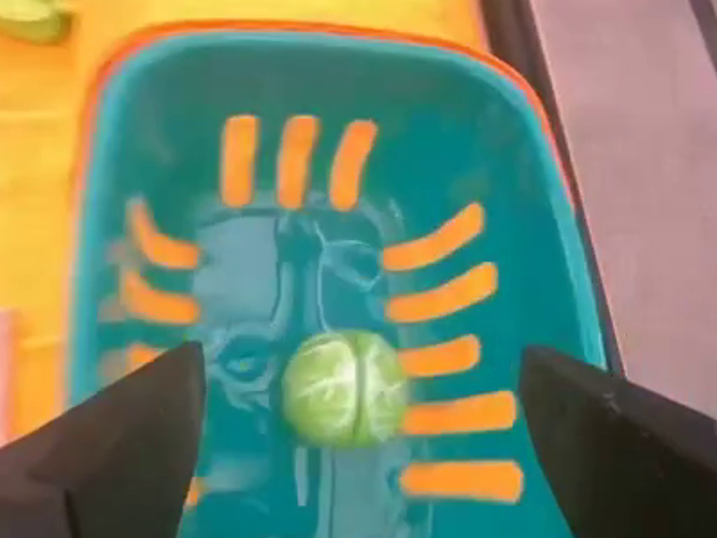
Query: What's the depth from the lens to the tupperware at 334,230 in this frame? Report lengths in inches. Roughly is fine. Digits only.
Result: 11
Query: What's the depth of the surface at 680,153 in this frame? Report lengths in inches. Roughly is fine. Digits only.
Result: 60
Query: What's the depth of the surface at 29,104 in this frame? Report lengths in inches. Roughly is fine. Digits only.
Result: 10
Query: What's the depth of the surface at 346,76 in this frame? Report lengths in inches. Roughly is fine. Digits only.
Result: 9
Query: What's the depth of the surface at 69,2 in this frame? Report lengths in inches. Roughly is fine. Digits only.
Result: 11
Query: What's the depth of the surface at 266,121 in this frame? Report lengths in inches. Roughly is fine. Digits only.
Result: 9
